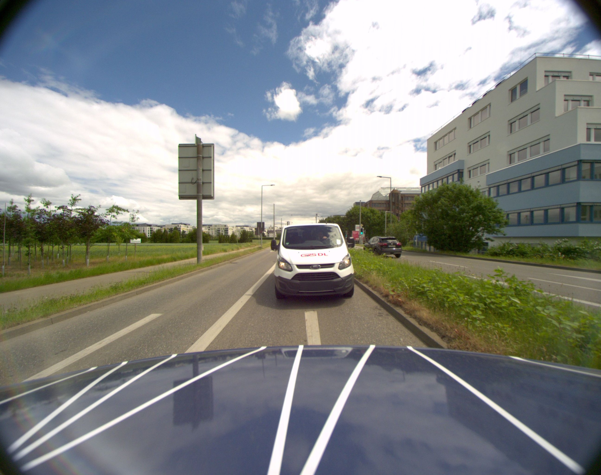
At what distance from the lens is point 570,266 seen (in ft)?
31.6

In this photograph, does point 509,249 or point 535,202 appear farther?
point 535,202

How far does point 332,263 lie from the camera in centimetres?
473

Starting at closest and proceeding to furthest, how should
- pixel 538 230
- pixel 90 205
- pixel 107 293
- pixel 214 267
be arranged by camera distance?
pixel 107 293 < pixel 214 267 < pixel 90 205 < pixel 538 230

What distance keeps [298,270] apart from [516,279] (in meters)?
8.82

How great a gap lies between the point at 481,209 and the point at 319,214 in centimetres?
2847

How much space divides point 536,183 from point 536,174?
655 cm

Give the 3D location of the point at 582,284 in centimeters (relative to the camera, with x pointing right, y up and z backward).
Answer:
(930, -147, -699)

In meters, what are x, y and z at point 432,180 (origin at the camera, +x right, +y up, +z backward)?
(23.84, 10.76, -38.59)

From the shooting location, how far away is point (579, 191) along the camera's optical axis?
1819 cm

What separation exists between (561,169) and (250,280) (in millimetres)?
29347

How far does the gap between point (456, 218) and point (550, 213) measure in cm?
1526

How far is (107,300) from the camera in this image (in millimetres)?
5592

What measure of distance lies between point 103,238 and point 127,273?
858 cm

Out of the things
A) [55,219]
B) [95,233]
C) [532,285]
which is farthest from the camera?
[95,233]

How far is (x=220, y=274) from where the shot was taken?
1013 centimetres

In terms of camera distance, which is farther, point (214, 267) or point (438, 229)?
point (438, 229)

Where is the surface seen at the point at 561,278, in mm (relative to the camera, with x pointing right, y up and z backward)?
(9779, -1443, -7941)

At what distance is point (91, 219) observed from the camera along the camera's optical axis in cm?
1690

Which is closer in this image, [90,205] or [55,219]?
[55,219]

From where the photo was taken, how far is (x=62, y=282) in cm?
1078

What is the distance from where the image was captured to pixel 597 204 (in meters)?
18.3

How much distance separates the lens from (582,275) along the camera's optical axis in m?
8.38
